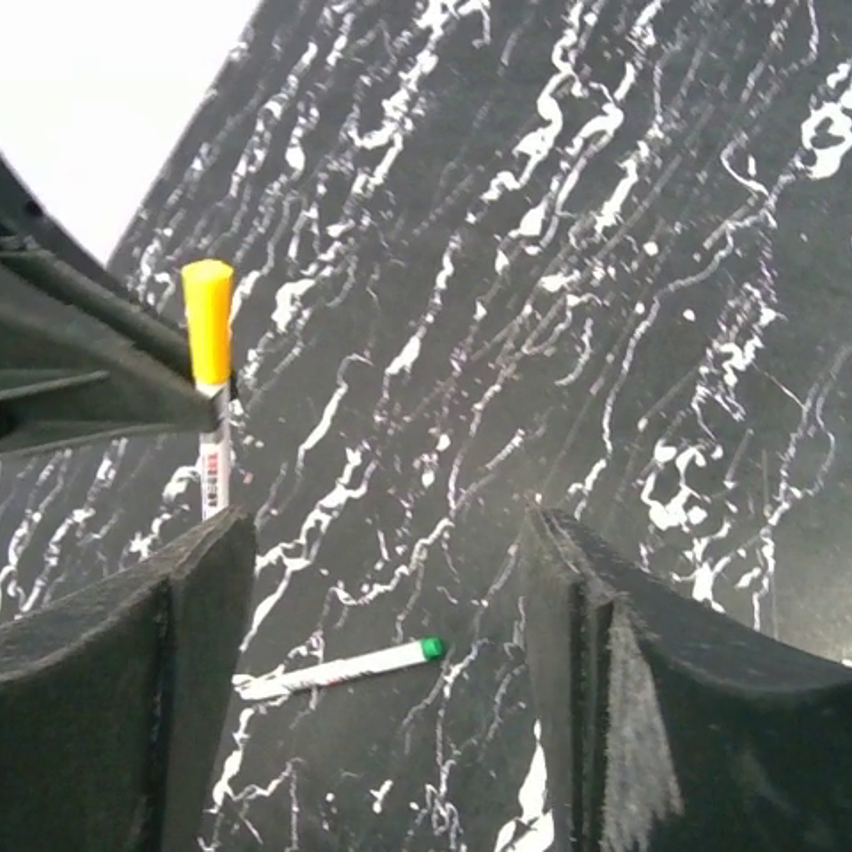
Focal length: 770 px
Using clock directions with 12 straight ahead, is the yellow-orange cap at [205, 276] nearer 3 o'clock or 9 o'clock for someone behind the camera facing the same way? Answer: 9 o'clock
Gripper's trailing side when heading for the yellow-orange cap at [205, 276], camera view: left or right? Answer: Right
